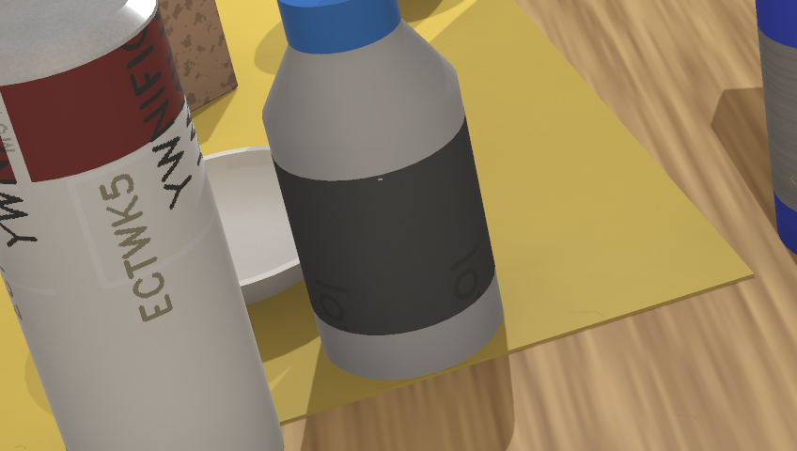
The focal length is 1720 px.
I'm trying to tell which is farther from the camera, the bottle near <381, 191> or the surface at <221, 168>.

The surface at <221, 168>

The surface at <506, 116> is how far from the camera?

58.4 cm

I'm wondering how far the surface at <506, 116> is from the bottle near <381, 191>.

15.7 cm

Estimate, in the real 3D scene, the distance from the surface at <289, 325> to the surface at <166, 163>.

12.5 cm

Give me the range from the camera to the surface at <339, 41>.

42.7 cm

what's the real distance the surface at <57, 224> to the surface at <388, 441>

11.4 cm

Report the depth value at the surface at <166, 163>.

38.4 cm

